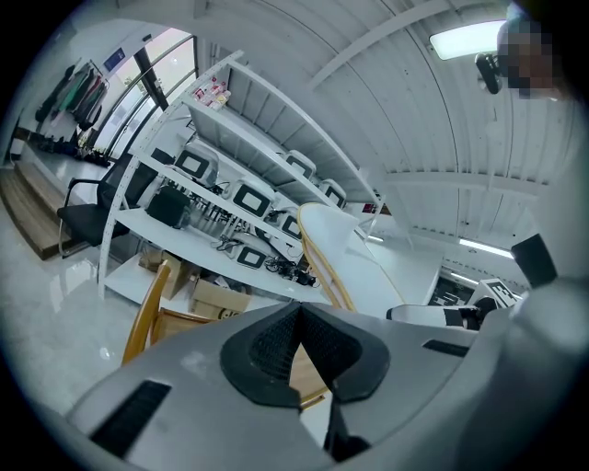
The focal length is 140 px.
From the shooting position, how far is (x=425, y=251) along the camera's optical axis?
11.375 feet

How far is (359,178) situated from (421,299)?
4.250 meters

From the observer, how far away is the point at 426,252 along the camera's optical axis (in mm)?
3438

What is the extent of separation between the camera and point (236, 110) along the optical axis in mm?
1040

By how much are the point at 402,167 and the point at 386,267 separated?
3.483 metres

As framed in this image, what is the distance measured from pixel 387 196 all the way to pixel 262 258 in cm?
252.9

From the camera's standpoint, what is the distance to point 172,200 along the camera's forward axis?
78.1 centimetres

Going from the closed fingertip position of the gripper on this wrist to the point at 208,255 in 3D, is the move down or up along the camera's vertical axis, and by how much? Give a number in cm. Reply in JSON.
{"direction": "down", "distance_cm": 8.6}

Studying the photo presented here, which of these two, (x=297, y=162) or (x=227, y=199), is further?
(x=297, y=162)

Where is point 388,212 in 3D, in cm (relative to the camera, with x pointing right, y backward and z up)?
(300.8, -411.7, 74.3)

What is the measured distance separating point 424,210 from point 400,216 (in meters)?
0.560

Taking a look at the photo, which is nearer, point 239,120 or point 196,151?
point 196,151

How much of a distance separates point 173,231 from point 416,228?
4.615m

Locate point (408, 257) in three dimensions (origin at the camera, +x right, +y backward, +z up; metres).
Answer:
(3.579, -3.817, -0.709)

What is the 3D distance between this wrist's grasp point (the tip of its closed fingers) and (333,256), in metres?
0.089

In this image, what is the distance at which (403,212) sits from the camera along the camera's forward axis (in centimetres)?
275.7

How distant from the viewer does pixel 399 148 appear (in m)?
1.562

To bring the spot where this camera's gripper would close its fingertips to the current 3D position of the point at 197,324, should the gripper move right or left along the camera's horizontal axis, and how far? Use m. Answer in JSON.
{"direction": "left", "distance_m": 0.297}

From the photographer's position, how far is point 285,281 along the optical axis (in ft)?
4.380

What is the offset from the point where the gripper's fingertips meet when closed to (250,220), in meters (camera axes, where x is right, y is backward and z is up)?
(-0.299, -0.724, 0.146)

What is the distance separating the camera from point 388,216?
3.993 meters

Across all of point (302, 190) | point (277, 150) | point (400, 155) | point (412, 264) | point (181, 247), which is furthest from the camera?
point (412, 264)

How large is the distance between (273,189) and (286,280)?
38.23 inches

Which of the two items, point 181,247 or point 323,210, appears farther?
point 181,247

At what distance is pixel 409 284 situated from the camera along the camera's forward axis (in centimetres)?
344.7

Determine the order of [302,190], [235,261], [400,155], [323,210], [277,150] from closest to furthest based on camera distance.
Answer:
1. [323,210]
2. [235,261]
3. [302,190]
4. [277,150]
5. [400,155]

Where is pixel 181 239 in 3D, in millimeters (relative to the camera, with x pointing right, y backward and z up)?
(-800, -800, -30)
